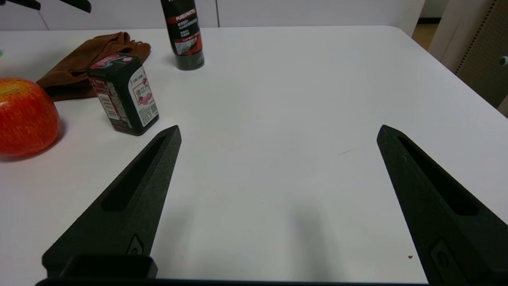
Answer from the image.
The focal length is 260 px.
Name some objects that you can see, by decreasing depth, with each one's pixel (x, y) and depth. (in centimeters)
black bottle: [181, 19], 37.2 cm
brown cloth: [68, 80], 33.6 cm
red apple: [29, 119], 25.4 cm
black and pink box: [120, 81], 25.2 cm

